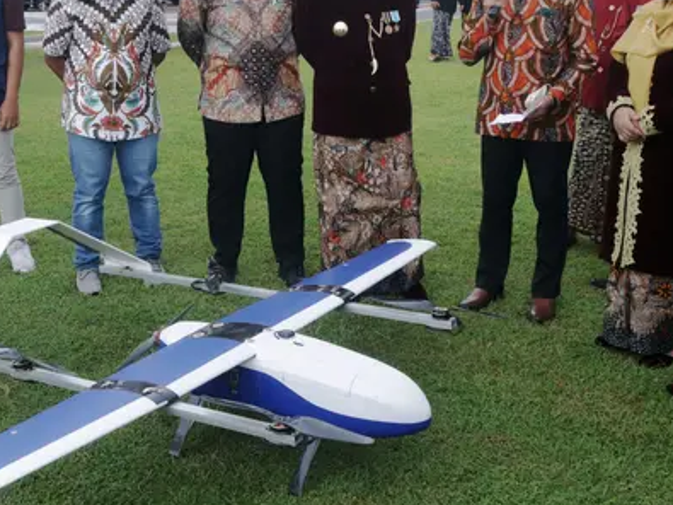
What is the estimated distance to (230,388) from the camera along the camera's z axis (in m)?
3.63

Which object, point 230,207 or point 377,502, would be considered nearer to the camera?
point 377,502

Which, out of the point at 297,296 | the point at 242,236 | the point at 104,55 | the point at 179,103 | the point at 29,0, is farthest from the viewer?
the point at 29,0

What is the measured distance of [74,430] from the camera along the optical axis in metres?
2.77

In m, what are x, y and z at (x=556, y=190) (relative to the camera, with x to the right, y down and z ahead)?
(1.13, -0.32, 4.92)

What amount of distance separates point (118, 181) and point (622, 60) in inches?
204

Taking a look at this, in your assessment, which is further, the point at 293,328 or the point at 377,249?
the point at 377,249

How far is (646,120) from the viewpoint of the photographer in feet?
13.7

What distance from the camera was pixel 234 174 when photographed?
542 centimetres

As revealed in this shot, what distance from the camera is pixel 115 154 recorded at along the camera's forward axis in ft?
19.8

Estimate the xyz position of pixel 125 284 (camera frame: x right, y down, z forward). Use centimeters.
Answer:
(-131, 20, 566)

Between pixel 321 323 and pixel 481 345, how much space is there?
34.1 inches

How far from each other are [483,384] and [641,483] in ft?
3.09

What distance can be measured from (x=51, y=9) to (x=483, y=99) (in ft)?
8.38

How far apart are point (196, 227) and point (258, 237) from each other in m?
0.55

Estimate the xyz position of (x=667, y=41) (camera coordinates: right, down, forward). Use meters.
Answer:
(1.39, -0.89, 4.05)

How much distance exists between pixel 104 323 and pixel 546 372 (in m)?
2.33

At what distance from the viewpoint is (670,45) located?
4033 millimetres

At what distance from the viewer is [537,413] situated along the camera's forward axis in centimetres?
405

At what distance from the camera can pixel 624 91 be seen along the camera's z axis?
4.34 meters

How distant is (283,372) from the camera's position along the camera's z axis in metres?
3.44

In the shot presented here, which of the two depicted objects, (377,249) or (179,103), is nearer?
(377,249)

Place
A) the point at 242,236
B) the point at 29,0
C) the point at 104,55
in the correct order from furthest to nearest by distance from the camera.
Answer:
1. the point at 29,0
2. the point at 242,236
3. the point at 104,55
